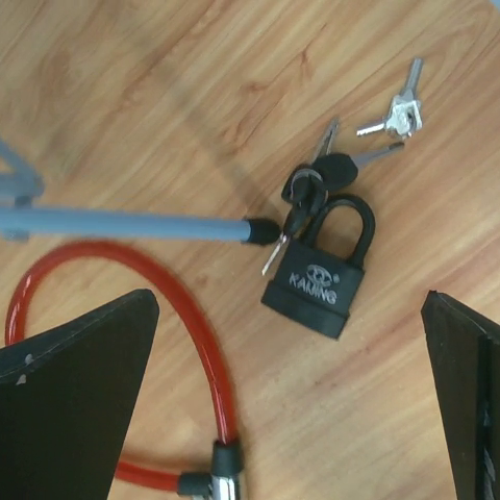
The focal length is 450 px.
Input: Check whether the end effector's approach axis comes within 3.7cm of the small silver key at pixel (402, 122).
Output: no
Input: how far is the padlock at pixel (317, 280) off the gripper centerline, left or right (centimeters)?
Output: right: 1.5
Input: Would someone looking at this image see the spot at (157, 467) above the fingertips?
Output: no
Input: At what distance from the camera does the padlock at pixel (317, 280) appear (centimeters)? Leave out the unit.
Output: 27.9
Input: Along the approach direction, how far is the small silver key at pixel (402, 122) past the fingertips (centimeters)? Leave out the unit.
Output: 15.9
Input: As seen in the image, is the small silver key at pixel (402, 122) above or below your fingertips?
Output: above
